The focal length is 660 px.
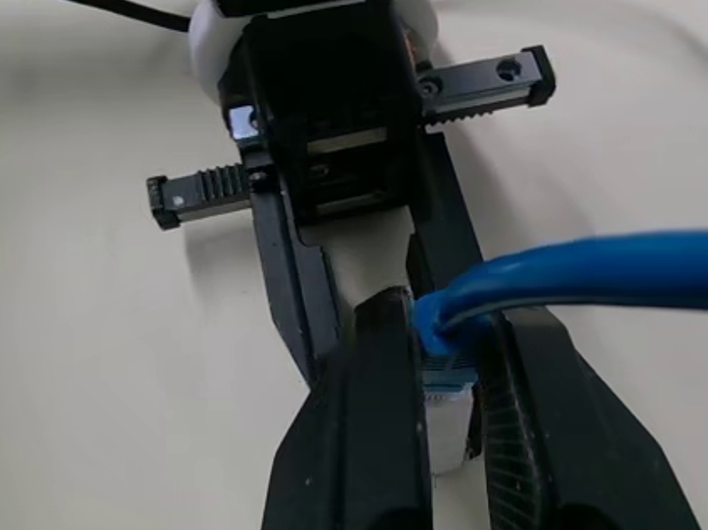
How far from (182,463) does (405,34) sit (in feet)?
0.39

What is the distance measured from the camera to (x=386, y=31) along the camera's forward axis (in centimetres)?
14.2

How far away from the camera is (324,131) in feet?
0.46

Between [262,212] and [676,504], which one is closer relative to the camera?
[676,504]

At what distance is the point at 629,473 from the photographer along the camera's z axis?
0.06 meters

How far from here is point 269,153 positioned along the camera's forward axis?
143 mm

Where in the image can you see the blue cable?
[683,270]

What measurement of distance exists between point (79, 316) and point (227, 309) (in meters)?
0.04

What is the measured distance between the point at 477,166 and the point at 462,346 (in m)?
0.14

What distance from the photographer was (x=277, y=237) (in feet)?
0.47

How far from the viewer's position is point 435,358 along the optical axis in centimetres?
8.6

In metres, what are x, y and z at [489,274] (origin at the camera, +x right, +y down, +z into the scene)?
(0.014, 0.001, 0.067)

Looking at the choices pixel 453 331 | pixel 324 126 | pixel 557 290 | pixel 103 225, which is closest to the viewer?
pixel 557 290

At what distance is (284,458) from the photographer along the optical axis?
0.07 m

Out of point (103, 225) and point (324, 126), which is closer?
point (324, 126)

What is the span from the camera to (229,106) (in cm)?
15.2

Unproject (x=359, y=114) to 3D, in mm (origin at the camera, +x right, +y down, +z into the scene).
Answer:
(1, -32, 141)

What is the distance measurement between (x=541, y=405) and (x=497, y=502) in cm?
1.4
